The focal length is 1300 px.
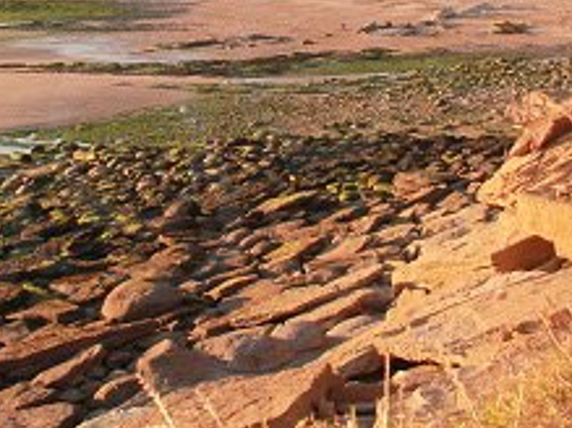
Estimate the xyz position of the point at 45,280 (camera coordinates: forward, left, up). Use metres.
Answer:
(11.54, 2.11, -0.58)

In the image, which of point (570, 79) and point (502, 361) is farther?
point (570, 79)

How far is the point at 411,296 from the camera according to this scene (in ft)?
30.3

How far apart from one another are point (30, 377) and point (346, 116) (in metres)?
11.0

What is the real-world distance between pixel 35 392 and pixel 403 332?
270 centimetres

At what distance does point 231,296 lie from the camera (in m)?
10.9

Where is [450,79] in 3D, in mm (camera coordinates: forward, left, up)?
(23872, -3035, 2481)

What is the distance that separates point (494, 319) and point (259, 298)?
408cm

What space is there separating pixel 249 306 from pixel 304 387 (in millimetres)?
4430

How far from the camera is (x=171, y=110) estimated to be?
20702 millimetres

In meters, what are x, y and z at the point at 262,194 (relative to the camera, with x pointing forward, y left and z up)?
(14.42, 0.26, 0.22)

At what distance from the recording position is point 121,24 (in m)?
36.7

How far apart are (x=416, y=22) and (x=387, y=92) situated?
1270cm

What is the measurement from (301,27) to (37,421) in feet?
90.3

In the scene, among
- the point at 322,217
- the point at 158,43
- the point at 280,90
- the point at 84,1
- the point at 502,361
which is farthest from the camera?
the point at 84,1

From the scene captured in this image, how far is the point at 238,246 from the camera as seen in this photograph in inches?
492

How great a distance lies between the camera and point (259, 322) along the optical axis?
32.5ft

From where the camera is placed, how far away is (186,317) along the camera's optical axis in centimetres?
1038

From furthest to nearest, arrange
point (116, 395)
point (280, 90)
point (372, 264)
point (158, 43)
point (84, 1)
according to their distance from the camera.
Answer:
point (84, 1) > point (158, 43) > point (280, 90) > point (372, 264) > point (116, 395)

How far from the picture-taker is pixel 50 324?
33.8 feet

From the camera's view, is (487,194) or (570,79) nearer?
(487,194)

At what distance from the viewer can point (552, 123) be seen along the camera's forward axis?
1145 centimetres

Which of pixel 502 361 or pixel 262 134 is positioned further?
pixel 262 134
